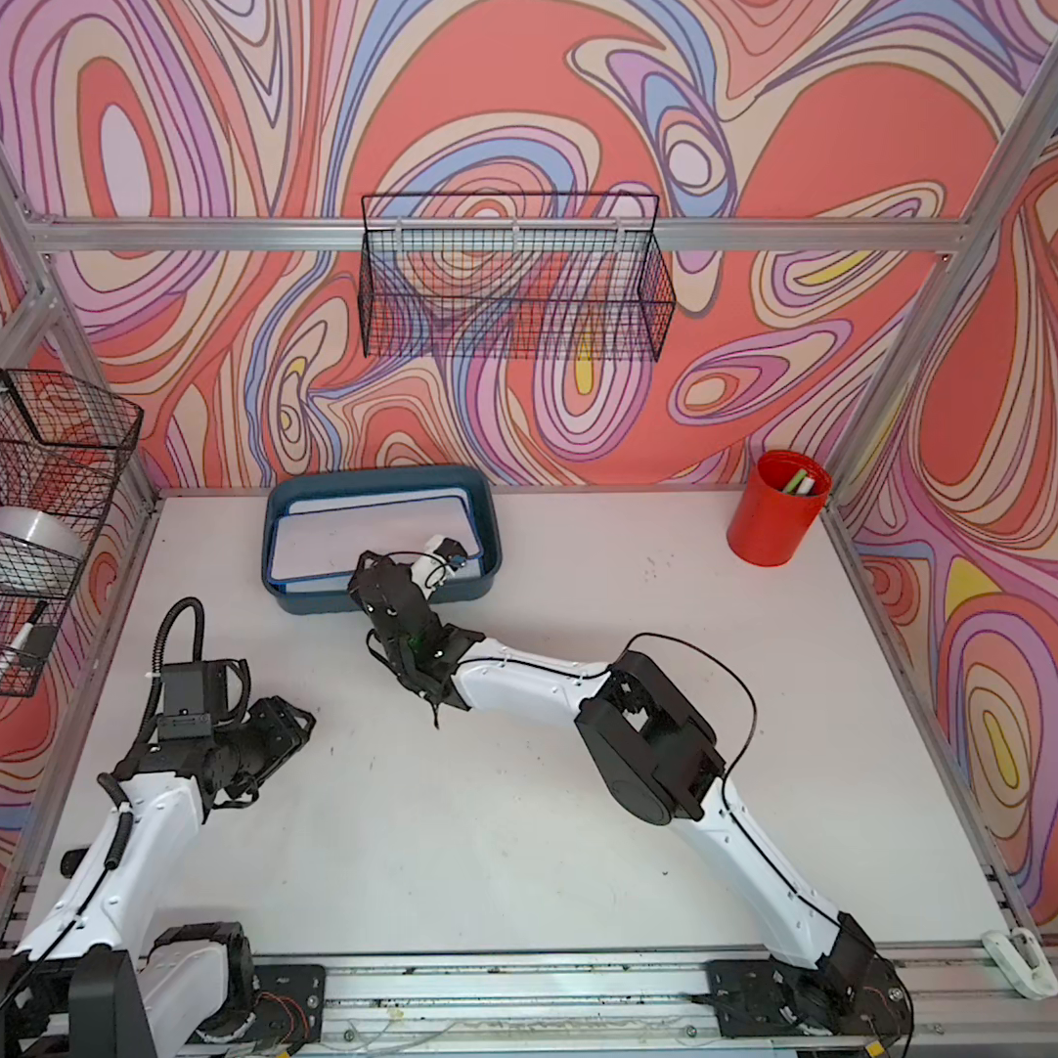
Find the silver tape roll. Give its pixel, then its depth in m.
(48, 547), 0.710 m
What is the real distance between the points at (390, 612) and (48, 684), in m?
0.55
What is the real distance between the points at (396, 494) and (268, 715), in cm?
49.7
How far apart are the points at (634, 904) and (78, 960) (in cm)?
60.3
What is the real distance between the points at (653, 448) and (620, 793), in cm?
72.1
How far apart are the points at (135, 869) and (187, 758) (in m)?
0.12
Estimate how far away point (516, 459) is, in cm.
123.1
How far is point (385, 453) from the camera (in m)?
1.21
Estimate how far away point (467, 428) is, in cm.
117.5
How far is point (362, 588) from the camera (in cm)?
78.3
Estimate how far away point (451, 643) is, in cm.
79.5
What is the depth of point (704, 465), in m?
1.24
